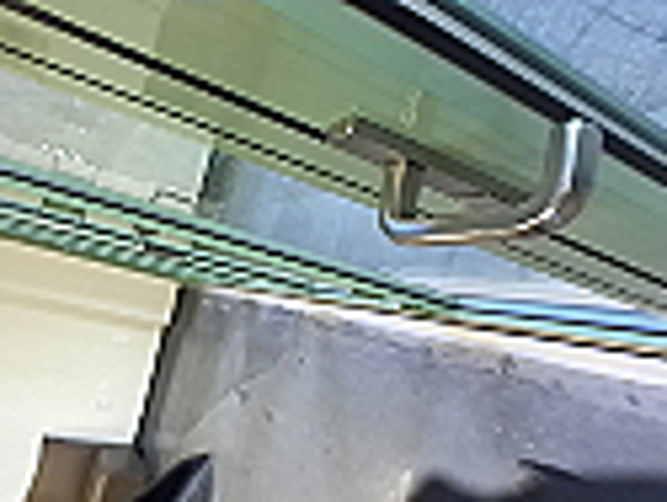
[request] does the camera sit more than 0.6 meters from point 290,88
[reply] no
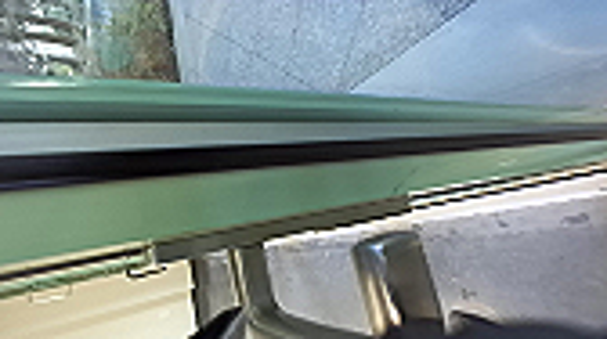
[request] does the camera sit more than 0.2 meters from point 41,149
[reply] no
